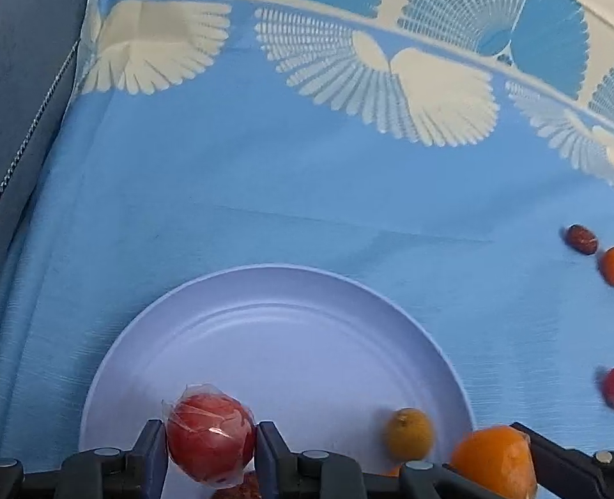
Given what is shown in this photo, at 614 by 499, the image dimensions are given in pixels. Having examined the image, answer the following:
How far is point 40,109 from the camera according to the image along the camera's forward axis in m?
0.293

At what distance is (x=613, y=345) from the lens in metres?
0.333

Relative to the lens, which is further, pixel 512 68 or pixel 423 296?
pixel 512 68

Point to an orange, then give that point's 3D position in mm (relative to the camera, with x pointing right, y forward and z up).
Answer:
(493, 462), at (71, 151, -73)

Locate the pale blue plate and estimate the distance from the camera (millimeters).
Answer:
[279, 331], 258 millimeters

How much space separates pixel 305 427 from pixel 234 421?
107 millimetres

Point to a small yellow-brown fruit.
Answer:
(408,434)

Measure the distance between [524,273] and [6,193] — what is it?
37.4 cm

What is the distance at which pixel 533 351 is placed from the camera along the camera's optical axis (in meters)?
0.308

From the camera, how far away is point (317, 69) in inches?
17.41

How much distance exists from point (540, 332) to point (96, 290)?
0.997ft

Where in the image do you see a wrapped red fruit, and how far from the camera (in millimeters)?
(210, 437), 127 millimeters

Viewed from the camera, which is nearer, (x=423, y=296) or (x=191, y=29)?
(x=423, y=296)

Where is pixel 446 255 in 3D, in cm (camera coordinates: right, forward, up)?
(10.3, 34.1, -0.2)

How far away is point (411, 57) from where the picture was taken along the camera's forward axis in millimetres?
489

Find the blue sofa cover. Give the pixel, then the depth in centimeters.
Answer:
(292, 197), 33.8 centimeters

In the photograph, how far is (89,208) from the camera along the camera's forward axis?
0.921 ft

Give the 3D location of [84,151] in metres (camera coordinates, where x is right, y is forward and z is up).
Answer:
(-0.157, 0.311, 0.075)

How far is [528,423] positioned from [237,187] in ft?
0.834

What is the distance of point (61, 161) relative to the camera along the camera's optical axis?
29.6 cm

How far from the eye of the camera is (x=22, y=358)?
0.205 m

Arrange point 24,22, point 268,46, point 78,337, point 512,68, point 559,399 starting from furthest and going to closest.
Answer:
point 512,68 > point 268,46 > point 559,399 > point 24,22 > point 78,337
